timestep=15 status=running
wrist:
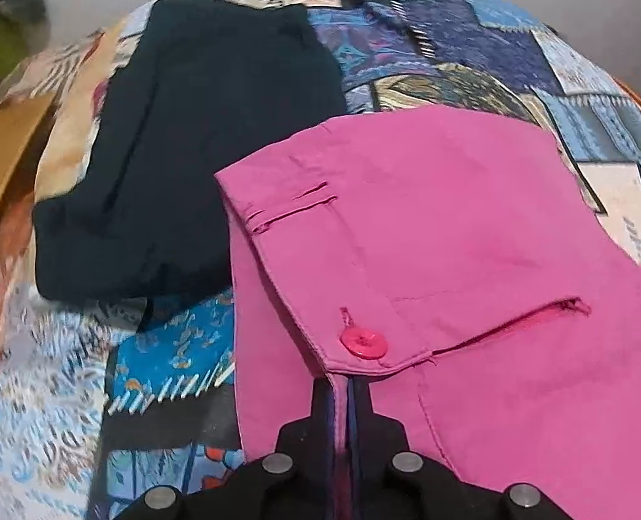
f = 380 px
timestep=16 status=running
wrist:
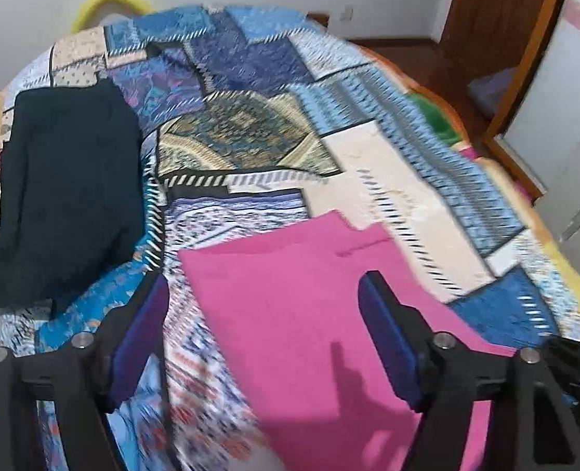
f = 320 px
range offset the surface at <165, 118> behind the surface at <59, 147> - 8.4 cm
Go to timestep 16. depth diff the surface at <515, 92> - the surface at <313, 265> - 75.0 cm
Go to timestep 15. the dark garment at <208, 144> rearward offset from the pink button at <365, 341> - 13.9 cm
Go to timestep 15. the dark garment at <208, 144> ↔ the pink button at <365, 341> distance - 20.6 cm
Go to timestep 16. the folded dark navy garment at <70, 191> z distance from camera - 31.5 cm
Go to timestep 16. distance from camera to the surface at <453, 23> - 167.4 cm
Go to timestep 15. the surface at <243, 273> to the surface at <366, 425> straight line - 11.2 cm
